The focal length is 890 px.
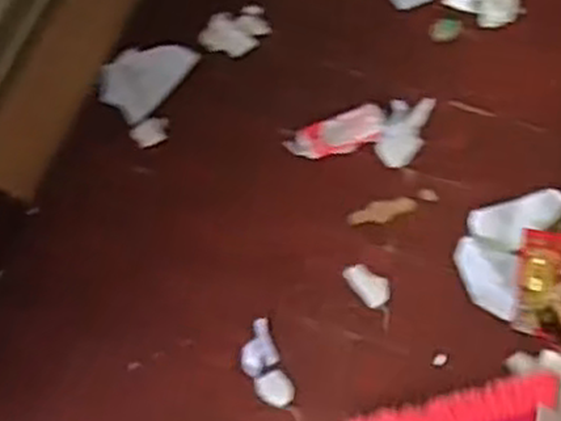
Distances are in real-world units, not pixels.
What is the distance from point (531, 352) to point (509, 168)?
0.311 metres

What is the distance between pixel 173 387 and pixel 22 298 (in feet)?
0.885

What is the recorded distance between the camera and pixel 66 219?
146.0cm

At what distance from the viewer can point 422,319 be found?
1371 mm

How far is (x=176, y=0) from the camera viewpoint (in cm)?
158.3

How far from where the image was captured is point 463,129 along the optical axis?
1.480 metres

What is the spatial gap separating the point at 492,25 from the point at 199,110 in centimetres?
54.1

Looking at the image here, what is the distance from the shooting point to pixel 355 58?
5.089ft

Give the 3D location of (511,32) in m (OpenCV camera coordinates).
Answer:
(0.415, -0.319, 1.555)

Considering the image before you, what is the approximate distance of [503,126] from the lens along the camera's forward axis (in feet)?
4.827

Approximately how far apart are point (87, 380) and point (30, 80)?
18.26 inches

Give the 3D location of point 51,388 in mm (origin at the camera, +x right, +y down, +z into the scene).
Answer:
(-339, 267, 1360)

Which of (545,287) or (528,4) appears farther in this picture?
(528,4)

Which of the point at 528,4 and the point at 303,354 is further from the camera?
the point at 528,4

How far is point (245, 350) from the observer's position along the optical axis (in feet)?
4.522

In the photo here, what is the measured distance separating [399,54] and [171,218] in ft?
1.601

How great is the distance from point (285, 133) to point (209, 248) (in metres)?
0.238

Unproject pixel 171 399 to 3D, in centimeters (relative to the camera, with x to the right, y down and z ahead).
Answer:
(-16.3, 28.6, 136.0)

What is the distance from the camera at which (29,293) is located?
1.401 metres

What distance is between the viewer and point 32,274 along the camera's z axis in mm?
1413
